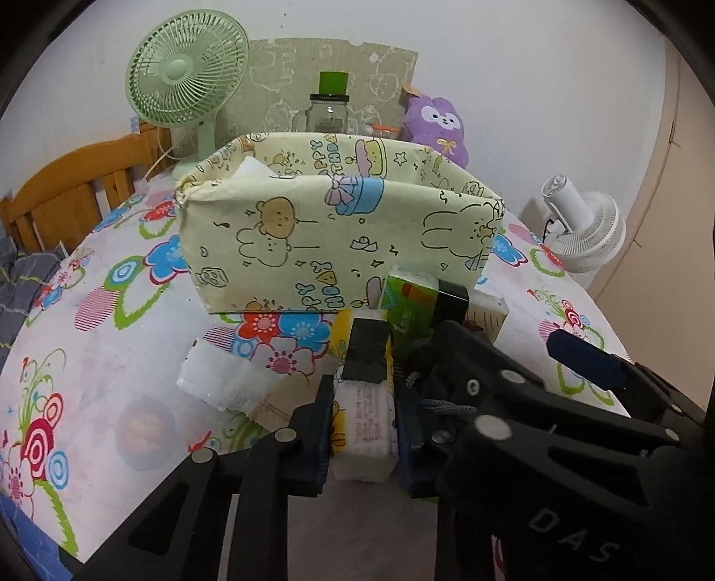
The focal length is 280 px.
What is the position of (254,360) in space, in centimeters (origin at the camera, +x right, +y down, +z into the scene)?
(-6.5, 3.0, 15.9)

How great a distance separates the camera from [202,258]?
0.14 metres

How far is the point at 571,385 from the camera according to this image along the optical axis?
0.17 m

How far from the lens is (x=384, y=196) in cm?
12.8

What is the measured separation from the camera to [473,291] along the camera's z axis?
14.8cm

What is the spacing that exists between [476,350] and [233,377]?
0.432 feet

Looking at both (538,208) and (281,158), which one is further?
(538,208)

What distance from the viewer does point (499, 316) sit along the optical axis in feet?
0.45

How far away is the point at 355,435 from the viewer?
0.09 meters

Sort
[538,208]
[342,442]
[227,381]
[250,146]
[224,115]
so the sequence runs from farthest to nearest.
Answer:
1. [538,208]
2. [224,115]
3. [250,146]
4. [227,381]
5. [342,442]

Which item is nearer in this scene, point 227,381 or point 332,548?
point 332,548

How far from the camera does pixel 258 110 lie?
17.86 inches

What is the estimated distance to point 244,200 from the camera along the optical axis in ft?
0.38

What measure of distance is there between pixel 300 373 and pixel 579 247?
0.76 metres

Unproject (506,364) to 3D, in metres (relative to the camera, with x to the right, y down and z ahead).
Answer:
(0.044, 0.016, 0.074)

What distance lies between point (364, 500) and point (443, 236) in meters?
0.15

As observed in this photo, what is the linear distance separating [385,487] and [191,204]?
17.1cm
